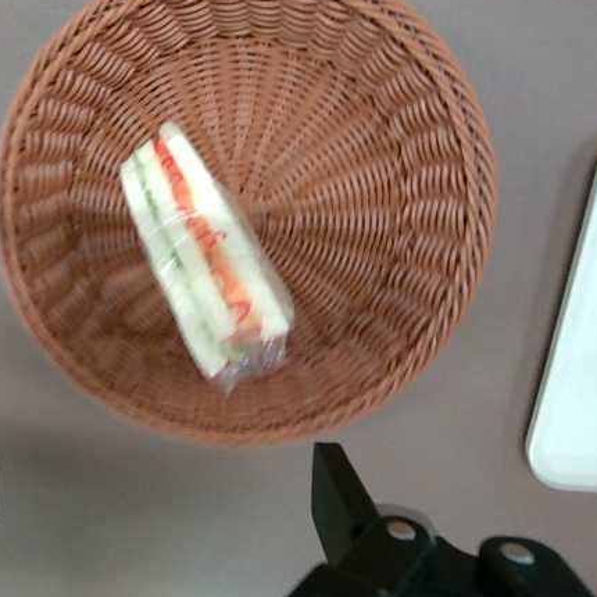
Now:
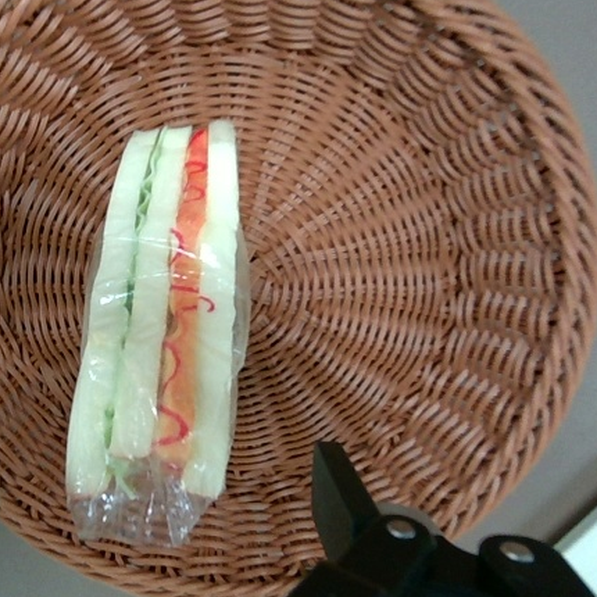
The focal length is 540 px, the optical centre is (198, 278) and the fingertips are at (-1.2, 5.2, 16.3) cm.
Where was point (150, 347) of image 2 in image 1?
[203, 277]
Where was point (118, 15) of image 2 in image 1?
[109, 55]
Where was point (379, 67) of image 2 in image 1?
[296, 34]
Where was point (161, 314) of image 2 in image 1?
[200, 257]
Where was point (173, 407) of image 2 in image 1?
[234, 299]
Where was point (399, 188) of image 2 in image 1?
[341, 110]
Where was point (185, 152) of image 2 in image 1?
[156, 157]
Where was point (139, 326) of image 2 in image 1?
[190, 270]
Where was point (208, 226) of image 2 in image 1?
[194, 192]
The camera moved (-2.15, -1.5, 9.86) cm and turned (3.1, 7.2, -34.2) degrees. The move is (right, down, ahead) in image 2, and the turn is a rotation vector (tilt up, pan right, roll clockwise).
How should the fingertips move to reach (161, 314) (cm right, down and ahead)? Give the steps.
Match in image 1: (200, 257)
Lens distortion: small
With the camera's turn undone = (200, 257) rotated by (-3.1, -7.2, 34.2) degrees = (139, 270)
Shift in y = 270 - 314 = -44 px
Pixels from centre = 270 - 278 = -8 px
Depth = (focal length * move down - pixels from centre * move ahead) / shift = (540 * (-1.5) - (-8) * 9.86) / (-44) = (-810 - (-78.88)) / (-44) = -731.12 / (-44) = 16.6 cm
Right of the camera = (x - centre x) * depth / focal length = (161 - 198) * 16.6 / 540 = -1.1 cm
Down from the camera = (y - centre y) * depth / focal length = (314 - 278) * 16.6 / 540 = 1.1 cm
Offset = (right, down, depth) - fingertips = (-1.1, 1.1, 16.6) - (-1.2, 5.2, 16.3) = (0.1, -4.1, 0.3) cm
Would closing now pinch that exact spot? no
